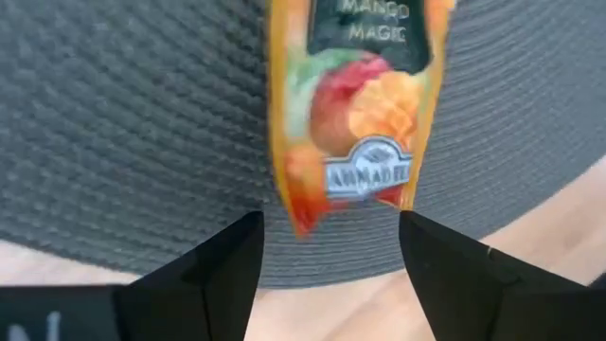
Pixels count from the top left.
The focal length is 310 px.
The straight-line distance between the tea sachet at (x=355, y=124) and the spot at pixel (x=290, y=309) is 9 centimeters.
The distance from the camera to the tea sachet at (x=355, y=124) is 8 centimeters.
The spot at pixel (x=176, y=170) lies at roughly 9 centimeters from the camera.
